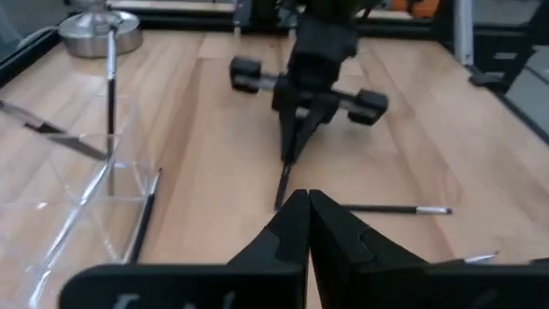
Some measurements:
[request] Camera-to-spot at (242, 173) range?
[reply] 31.8 cm
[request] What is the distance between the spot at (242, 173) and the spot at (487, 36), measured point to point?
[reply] 64.0 cm
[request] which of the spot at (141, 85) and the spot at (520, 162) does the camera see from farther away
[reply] the spot at (141, 85)
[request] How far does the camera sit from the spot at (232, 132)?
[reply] 36.8 cm
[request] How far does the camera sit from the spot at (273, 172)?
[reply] 32.1 cm
